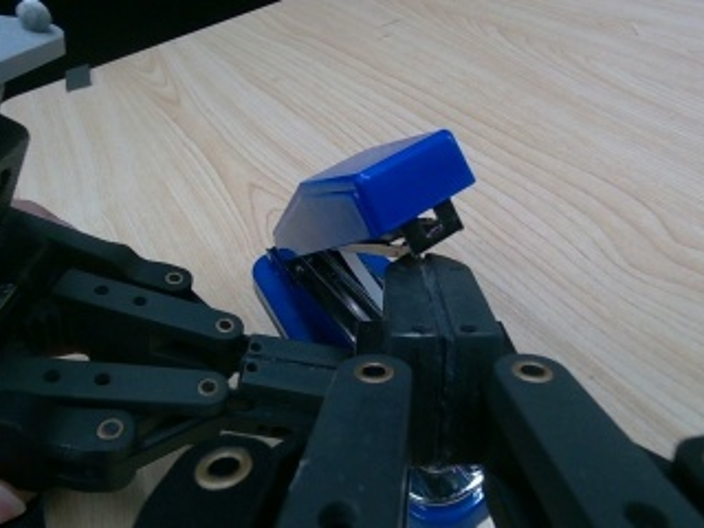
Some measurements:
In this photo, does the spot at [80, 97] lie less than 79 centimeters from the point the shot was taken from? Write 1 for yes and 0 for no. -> 1
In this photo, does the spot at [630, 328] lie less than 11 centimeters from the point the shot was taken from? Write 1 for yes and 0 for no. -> 0
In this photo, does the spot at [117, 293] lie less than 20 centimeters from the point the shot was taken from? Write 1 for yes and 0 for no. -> 1
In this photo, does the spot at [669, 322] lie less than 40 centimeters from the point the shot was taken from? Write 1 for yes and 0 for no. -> 1
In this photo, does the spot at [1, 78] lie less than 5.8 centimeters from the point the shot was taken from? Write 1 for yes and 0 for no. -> 0
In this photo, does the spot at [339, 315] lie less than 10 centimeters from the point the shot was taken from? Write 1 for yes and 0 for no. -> 0
